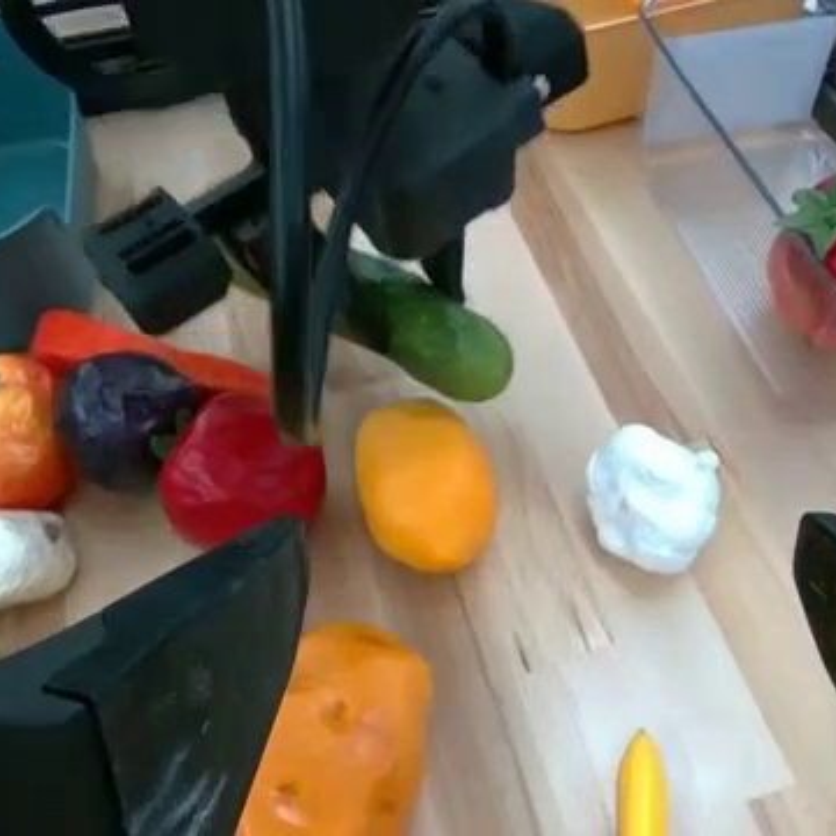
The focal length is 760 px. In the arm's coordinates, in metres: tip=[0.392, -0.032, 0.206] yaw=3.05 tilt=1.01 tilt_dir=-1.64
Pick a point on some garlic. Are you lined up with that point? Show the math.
Garlic: at (651, 479)
Spot straight below the gripper: (532, 821)
Offset right in the image ~ 0.051 m
Offset up in the image ~ 0.112 m
Image right, in the arm's axes = (cos(yaw), sin(yaw)) = (cos(3.05), sin(3.05)) = (-0.996, 0.091)
Image up, in the arm's axes = (-sin(yaw), cos(yaw)) = (-0.091, -0.996)
Move = offset right * image right + offset up * image up = 0.051 * (-0.996, 0.091) + 0.112 * (-0.091, -0.996) = (-0.061, -0.107) m
Goal = tip + move = (0.392, -0.032) + (-0.061, -0.107) = (0.331, -0.139) m
Distance to move = sqrt((-0.061)**2 + (-0.107)**2) = 0.123 m
Lined up (within 0.02 m)? 0.123 >= 0.02, so no
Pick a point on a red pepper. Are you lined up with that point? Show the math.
Red pepper: at (238, 479)
Spot straight below the gripper: (532, 821)
Offset right in the image ~ -0.110 m
Offset up in the image ~ 0.108 m
Image right, in the arm's axes = (cos(yaw), sin(yaw)) = (cos(3.05), sin(3.05)) = (-0.996, 0.091)
Image up, in the arm's axes = (-sin(yaw), cos(yaw)) = (-0.091, -0.996)
Move = offset right * image right + offset up * image up = -0.110 * (-0.996, 0.091) + 0.108 * (-0.091, -0.996) = (0.100, -0.118) m
Goal = tip + move = (0.392, -0.032) + (0.100, -0.118) = (0.492, -0.150) m
Distance to move = sqrt(0.100**2 + (-0.118)**2) = 0.155 m
Lined up (within 0.02 m)? 0.155 >= 0.02, so no
